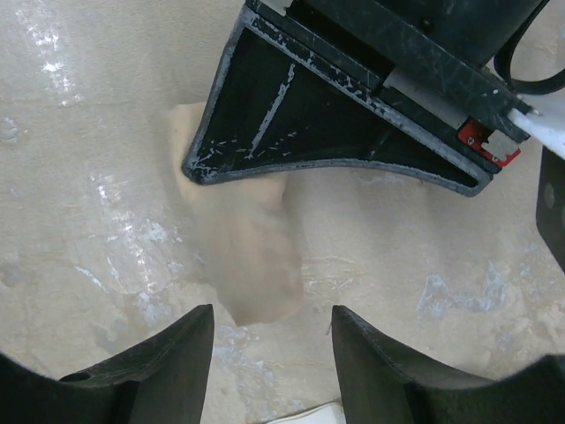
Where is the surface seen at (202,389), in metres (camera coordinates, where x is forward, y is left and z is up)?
(0.113, 0.024, -0.053)

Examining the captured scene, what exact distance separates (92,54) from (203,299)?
13.9 centimetres

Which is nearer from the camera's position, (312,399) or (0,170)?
(0,170)

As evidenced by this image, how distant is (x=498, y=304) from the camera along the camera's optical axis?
24.1 centimetres

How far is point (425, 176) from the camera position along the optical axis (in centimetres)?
13.5

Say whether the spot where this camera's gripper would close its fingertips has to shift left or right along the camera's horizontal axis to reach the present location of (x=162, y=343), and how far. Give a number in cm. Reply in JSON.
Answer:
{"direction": "left", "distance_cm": 2.6}

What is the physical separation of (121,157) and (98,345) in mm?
107

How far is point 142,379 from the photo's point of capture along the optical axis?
0.068m

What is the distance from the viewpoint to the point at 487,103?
0.112 meters

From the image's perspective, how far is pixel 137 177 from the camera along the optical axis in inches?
7.87

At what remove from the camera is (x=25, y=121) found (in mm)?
188

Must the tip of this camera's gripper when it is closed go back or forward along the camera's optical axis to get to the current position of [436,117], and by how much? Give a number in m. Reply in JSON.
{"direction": "back", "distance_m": 0.023}

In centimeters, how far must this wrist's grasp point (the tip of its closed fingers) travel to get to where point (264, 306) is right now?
3.2

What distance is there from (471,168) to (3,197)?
0.216 metres

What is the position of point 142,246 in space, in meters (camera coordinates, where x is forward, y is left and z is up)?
(0.207, 0.076, -0.019)

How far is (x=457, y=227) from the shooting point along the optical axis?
228 mm

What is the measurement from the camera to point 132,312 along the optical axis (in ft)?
0.697

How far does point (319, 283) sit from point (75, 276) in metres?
0.135

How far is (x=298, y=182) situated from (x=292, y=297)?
0.212 feet

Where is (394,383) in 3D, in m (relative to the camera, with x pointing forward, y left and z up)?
(0.068, -0.020, -0.031)

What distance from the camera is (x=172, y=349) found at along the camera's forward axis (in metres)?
0.090

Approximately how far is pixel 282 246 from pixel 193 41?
111 millimetres

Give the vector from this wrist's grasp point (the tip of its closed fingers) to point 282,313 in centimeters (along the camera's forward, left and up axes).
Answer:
(3.3, -0.4, -0.9)

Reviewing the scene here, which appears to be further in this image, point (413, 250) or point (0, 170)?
point (413, 250)

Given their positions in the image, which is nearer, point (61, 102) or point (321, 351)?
point (61, 102)
